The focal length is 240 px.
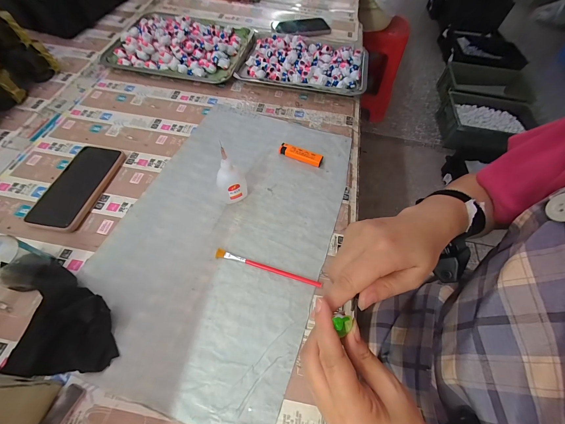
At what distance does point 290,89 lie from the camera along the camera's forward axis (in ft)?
1.793

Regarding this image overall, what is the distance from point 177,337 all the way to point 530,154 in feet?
1.406

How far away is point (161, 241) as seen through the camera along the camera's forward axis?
35.4cm

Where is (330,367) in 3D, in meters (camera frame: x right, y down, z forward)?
(0.032, 0.105, 0.164)

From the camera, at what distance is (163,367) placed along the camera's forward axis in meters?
0.274

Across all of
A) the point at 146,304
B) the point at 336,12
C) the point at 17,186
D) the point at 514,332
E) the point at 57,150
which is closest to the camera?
the point at 514,332

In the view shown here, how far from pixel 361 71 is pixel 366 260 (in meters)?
0.545

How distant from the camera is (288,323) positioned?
11.83 inches

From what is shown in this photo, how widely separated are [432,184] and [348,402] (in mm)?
1382

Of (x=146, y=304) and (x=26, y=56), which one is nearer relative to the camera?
(x=146, y=304)

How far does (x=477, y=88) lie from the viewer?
5.219 ft

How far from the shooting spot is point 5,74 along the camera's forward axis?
0.457 meters

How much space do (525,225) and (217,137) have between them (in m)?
0.459

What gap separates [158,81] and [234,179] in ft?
1.224

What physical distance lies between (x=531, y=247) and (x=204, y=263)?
346 mm

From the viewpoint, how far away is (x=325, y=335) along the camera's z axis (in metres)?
0.170

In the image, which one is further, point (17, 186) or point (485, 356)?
point (17, 186)

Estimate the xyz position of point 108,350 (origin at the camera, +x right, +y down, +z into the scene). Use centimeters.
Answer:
(-19.8, 15.8, 27.7)

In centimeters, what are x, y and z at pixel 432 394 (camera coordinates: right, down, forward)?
(17.8, 21.7, 28.8)

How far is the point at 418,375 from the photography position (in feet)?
1.017

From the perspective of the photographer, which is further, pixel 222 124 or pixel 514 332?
pixel 222 124

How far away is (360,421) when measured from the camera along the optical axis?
15.4 cm

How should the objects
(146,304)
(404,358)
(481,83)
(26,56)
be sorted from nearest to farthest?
(146,304) → (404,358) → (26,56) → (481,83)
